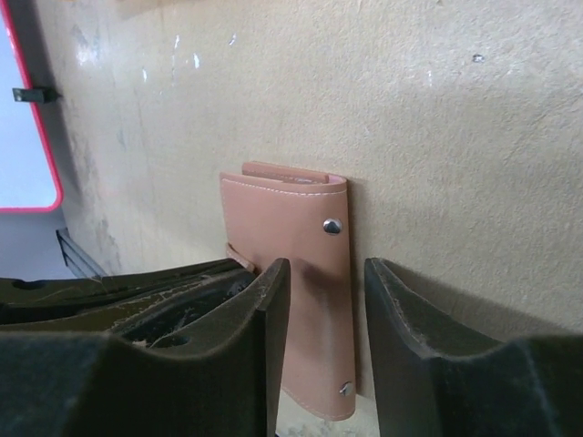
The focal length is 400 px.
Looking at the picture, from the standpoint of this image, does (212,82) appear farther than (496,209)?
Yes

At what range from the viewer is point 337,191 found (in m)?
0.144

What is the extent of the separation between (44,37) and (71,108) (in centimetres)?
7.9

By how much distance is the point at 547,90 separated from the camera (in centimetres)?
8.9

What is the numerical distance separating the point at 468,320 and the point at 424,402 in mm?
73

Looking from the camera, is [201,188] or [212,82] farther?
[201,188]

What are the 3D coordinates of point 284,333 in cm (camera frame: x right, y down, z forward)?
(-0.2, 3.9, 13.5)

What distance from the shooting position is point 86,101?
37.9 cm

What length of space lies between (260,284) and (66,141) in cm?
46.1

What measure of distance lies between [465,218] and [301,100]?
0.079 m

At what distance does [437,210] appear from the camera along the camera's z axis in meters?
0.121

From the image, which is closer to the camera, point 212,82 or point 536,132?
point 536,132

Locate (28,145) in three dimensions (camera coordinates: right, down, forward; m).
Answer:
(-0.284, -0.080, 0.459)

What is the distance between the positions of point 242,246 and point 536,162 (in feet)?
0.449

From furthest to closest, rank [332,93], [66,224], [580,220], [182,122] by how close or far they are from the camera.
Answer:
[66,224] → [182,122] → [332,93] → [580,220]

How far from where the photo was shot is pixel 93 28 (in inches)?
12.35

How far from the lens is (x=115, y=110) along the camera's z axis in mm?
326

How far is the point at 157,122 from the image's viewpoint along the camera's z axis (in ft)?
0.886

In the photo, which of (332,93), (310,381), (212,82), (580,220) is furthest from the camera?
(212,82)

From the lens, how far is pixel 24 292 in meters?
0.136

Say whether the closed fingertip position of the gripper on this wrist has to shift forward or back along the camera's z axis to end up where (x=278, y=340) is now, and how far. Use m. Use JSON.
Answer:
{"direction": "back", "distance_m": 0.028}

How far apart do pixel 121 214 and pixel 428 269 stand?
1.093 feet

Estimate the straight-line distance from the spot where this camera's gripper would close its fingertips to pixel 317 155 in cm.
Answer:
4.4

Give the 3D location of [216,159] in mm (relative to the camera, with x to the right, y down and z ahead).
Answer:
(-40, -32, 222)

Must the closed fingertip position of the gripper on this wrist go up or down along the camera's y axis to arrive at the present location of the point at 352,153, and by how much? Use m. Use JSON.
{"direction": "up", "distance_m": 0.041}

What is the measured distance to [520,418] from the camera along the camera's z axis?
0.116ft

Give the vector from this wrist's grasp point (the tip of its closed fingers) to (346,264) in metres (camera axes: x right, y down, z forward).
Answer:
(0.008, 0.000, 0.004)
